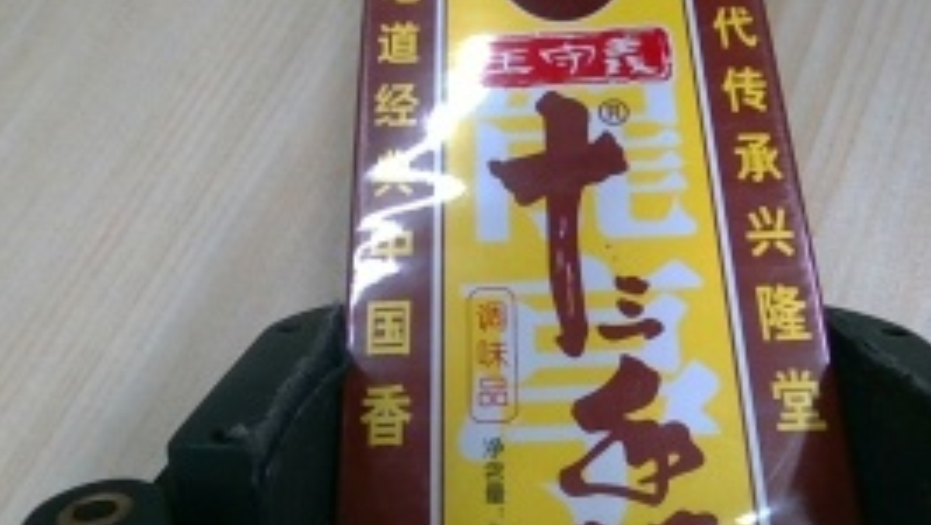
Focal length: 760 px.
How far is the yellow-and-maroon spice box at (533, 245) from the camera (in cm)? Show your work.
Real size ≈ 5.1 cm
Edges: (351, 245), (810, 245)
Apparent size = 810 - 351 = 459 px
Depth = focal length * real size / apparent size = 760 * 5.1 / 459 = 8.4 cm
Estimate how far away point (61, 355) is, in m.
0.118
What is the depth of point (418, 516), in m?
0.075
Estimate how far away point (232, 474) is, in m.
0.062
